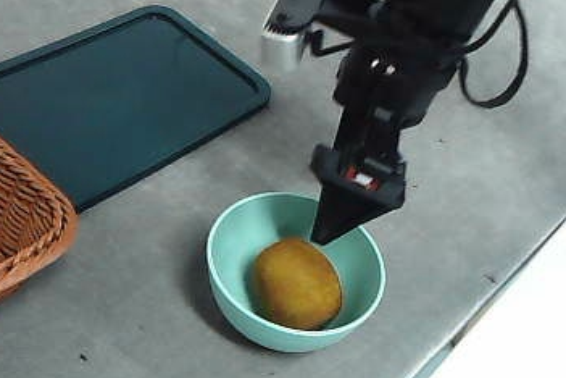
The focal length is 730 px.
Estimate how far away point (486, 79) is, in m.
0.77
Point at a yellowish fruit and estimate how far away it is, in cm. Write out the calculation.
Position in the image: (299, 285)
Edge pixels: (280, 239), (311, 331)
Apparent size = √((311 - 280)² + (331 - 239)²) = 97 px
Physical size ≈ 6.9 cm
Depth = focal length · physical size / apparent size = 730 · 6.9 / 97 = 51.9 cm
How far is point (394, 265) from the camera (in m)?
0.57
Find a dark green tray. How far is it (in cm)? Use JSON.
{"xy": [108, 94], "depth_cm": 62.2}
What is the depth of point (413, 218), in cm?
60.9
